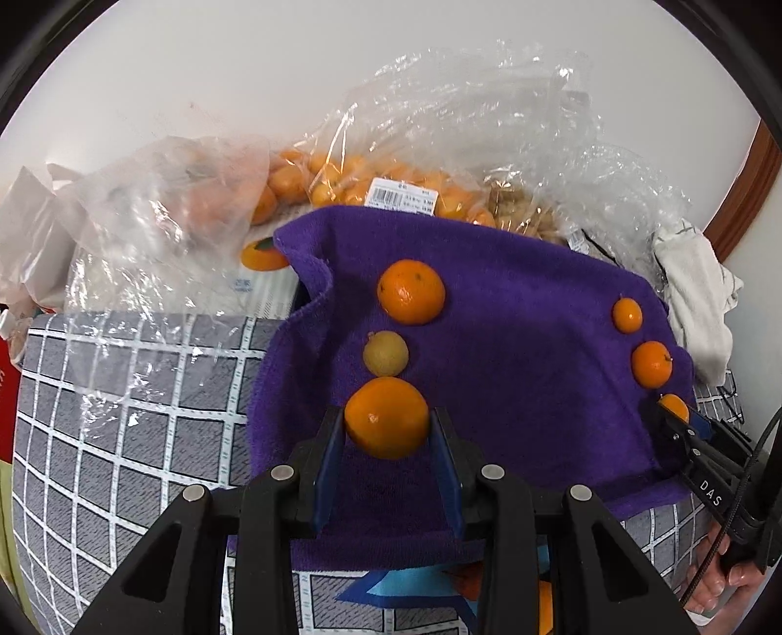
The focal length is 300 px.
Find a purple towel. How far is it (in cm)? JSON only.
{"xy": [525, 358], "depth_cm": 18.9}
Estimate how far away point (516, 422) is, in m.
0.164
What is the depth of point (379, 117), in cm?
21.2
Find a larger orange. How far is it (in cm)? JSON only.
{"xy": [386, 415], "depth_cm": 10.5}
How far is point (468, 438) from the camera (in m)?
0.157
